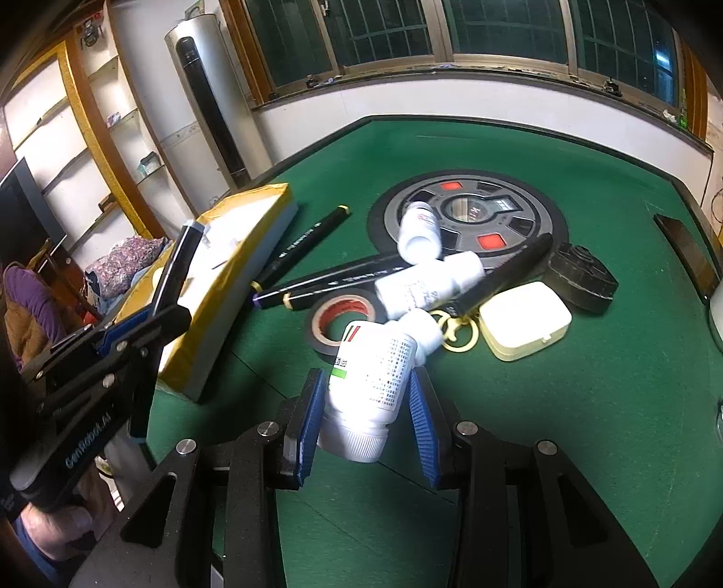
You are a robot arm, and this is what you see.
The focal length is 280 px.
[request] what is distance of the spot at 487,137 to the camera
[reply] About 41.7 centimeters.
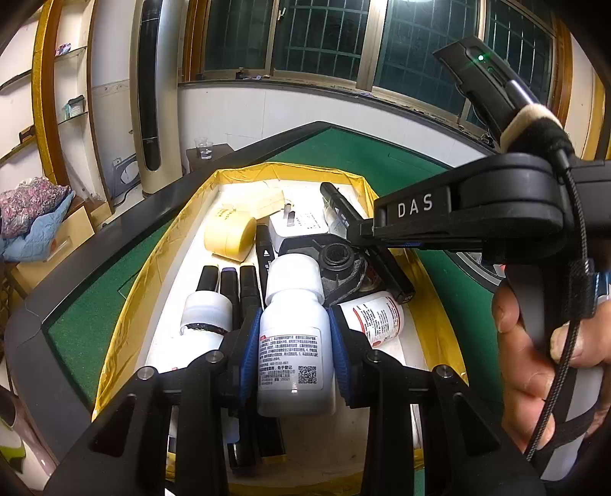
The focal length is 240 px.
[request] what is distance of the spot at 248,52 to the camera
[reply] About 114.1 centimeters.
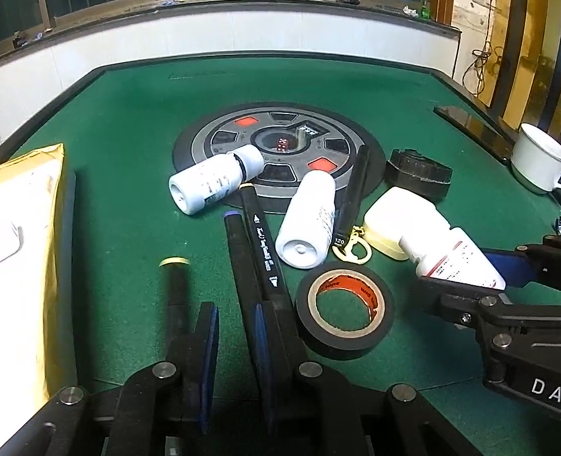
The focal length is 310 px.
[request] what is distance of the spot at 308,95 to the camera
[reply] About 42.1 centimeters.
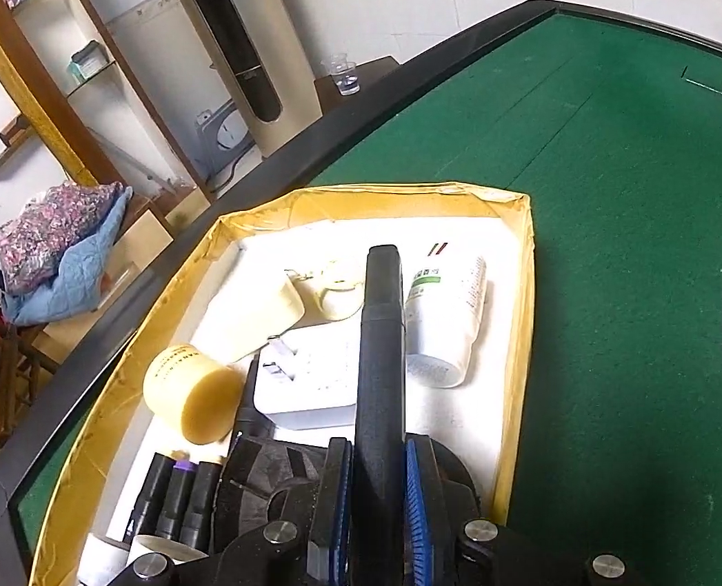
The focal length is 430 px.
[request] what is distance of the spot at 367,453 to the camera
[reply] About 10.7 centimeters.
